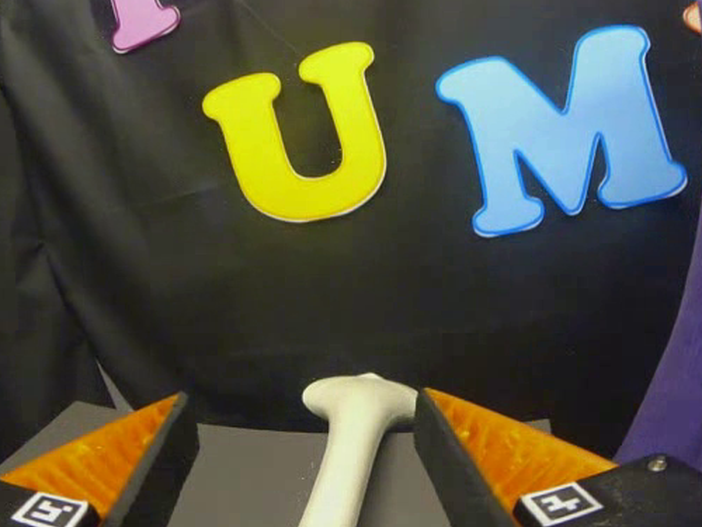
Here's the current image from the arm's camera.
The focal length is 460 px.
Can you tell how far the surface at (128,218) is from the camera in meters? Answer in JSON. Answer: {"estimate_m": 0.827}
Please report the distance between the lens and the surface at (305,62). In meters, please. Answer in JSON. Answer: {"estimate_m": 0.698}
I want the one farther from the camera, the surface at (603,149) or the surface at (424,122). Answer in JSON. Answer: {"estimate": "surface at (424,122)"}
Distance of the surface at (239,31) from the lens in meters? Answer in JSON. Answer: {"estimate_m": 0.695}
